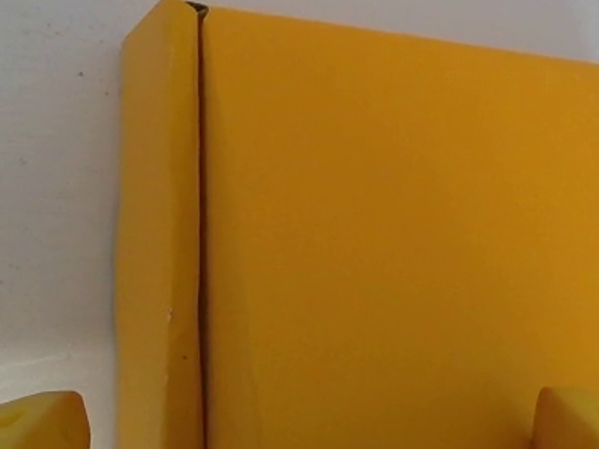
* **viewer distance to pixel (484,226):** 10.5 cm
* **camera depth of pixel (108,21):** 12.7 cm
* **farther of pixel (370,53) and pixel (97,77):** pixel (97,77)
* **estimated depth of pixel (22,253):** 12.3 cm
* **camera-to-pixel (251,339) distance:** 8.2 cm
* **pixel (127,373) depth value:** 11.9 cm
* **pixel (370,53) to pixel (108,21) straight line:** 5.9 cm
